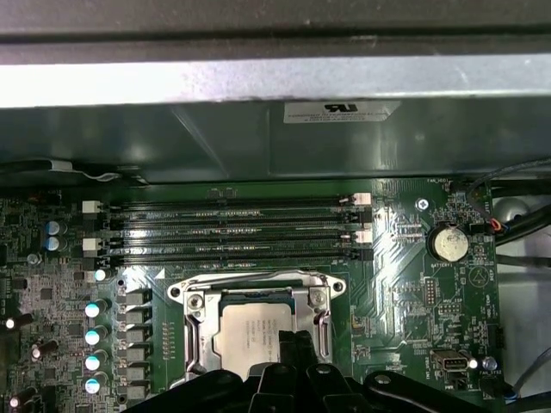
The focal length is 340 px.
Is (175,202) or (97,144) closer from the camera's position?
(97,144)

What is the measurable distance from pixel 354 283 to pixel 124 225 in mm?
137

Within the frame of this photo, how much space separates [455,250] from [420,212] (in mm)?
29

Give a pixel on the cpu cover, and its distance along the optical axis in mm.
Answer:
(196, 317), 194 mm

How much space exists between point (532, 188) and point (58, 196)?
297 millimetres

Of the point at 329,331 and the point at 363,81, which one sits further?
the point at 329,331

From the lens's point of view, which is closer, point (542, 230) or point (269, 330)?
point (269, 330)

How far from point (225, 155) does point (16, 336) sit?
0.166m

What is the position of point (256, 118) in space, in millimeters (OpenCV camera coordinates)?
(-5, -26, 95)

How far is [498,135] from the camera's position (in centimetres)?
12.1

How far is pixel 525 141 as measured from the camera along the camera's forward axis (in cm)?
13.0

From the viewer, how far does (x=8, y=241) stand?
7.75 inches

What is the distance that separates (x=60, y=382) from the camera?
19.3cm

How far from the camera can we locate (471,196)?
20.3 centimetres

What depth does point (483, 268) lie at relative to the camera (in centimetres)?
20.1

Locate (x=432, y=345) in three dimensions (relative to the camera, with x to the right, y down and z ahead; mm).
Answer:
(92, 79, 198)

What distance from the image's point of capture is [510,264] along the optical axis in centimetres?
21.5

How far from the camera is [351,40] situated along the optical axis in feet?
0.174
